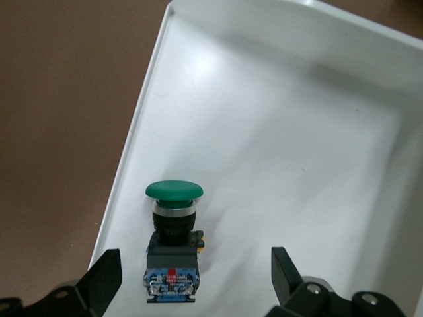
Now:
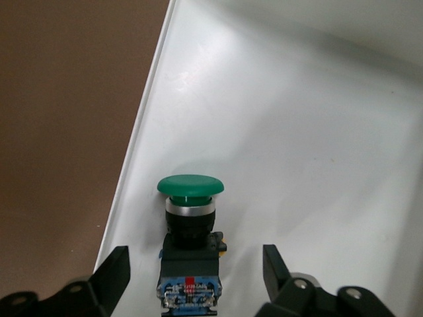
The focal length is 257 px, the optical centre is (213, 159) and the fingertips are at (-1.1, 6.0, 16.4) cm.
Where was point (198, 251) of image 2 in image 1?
[179, 247]
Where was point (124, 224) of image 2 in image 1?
[117, 223]
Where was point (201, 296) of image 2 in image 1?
[181, 285]
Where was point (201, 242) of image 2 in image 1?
[182, 239]
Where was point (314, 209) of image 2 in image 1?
[287, 212]
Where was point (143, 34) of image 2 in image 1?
[139, 51]
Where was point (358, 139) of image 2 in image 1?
[327, 151]
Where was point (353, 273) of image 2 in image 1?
[321, 271]
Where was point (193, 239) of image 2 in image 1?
[175, 236]
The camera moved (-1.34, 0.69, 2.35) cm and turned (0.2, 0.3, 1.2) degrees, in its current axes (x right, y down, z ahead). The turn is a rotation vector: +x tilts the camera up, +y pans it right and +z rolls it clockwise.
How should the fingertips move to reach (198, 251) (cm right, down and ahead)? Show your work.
In image 1: (179, 247)
Lens distortion: small
With the camera's turn undone = (179, 247) rotated by (-0.2, -0.3, -1.2) degrees = (179, 249)
Disparity in x = 179 - 198 = -19 px
Pixels from centre = 179 - 213 = -34 px
Depth = (focal length * move right - pixels from centre * move ahead) / disparity = (257 * (-1.34) - (-34) * 2.35) / (-19) = (-344.38 - (-79.9)) / (-19) = -264.48 / (-19) = 13.9 cm
Right of the camera = (x - centre x) * depth / focal length = (198 - 213) * 13.9 / 257 = -0.8 cm
Down from the camera = (y - centre y) * depth / focal length = (251 - 159) * 13.9 / 257 = 5.0 cm
From the fingertips = (right, down, depth) - fingertips = (-0.8, 5.0, 13.9) - (-1.1, 6.0, 16.4) = (0.3, -1.0, -2.5) cm
Between the fingers? maybe
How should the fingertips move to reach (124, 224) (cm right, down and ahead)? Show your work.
In image 1: (117, 223)
Lens distortion: small
With the camera's turn undone = (117, 223) rotated by (-0.2, -0.3, -1.2) degrees = (117, 226)
Disparity in x = 117 - 124 = -7 px, too small to triangulate
Depth ≈ 16.5 cm
Right of the camera = (x - centre x) * depth / focal length = (124 - 213) * 16.5 / 257 = -5.7 cm
Down from the camera = (y - centre y) * depth / focal length = (224 - 159) * 16.5 / 257 = 4.2 cm
From the fingertips = (right, down, depth) - fingertips = (-5.7, 4.2, 16.5) - (-1.1, 6.0, 16.4) = (-4.6, -1.8, 0.1) cm
Between the fingers? maybe
